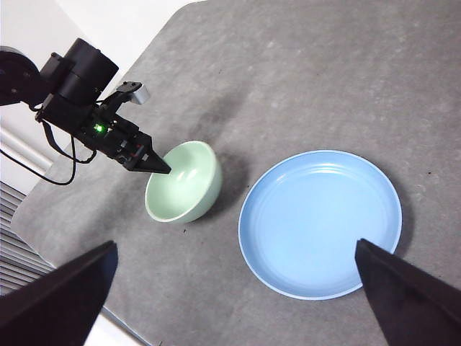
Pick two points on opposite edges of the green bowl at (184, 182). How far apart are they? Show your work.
Actual span ≈ 13.1 cm
Opposite edges: (159, 221), (211, 148)
Span in the image = √((211 − 159)² + (221 − 148)²) = 90 px
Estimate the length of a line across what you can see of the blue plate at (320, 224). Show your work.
Actual span ≈ 19.5 cm
Opposite edges: (263, 283), (373, 165)
Span in the image = √((373 − 263)² + (283 − 165)²) = 161 px
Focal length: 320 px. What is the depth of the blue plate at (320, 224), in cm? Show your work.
Distance from the camera = focal length × actual span ÷ span in the image = 320 × 19.5 ÷ 161 = 38.8 cm
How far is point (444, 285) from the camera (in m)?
0.087
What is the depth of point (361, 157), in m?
0.445
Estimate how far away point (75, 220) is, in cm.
62.7
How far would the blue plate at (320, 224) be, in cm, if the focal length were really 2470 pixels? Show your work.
Distance from the camera = focal length × actual span ÷ span in the image = 2470 × 19.5 ÷ 161 = 299.2 cm
